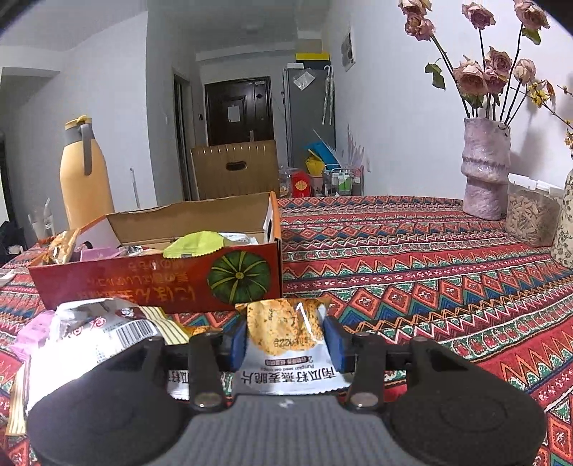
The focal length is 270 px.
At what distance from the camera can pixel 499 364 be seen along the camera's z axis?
15.6 cm

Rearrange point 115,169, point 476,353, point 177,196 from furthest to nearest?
point 177,196 > point 115,169 > point 476,353

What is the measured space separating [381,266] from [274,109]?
4699mm

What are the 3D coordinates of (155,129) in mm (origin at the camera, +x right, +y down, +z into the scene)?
(-1466, -1433, 2454)

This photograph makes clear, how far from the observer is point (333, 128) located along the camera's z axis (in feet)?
9.07

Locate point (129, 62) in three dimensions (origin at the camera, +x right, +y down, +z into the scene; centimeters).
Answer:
(-170.0, -211.1, 188.5)

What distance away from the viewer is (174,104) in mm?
2912

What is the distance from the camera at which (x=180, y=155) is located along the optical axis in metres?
3.30

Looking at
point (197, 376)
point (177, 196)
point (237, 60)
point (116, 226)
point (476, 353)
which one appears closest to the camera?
point (197, 376)

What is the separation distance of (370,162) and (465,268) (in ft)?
5.34

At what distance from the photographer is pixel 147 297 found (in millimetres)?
244

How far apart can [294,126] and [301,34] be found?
1626mm

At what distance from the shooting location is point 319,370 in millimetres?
110

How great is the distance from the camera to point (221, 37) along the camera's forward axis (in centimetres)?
294.5

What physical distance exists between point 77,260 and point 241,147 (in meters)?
1.04

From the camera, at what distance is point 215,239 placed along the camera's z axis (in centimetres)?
22.5

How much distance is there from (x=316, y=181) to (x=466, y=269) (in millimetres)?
1857

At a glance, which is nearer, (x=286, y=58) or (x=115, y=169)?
(x=115, y=169)

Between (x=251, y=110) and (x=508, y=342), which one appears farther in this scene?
(x=251, y=110)

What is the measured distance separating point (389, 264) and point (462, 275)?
0.10 metres

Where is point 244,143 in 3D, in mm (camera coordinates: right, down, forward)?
(-202, -539, 1160)

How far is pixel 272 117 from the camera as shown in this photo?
425.7 centimetres

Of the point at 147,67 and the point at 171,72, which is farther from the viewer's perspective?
the point at 171,72
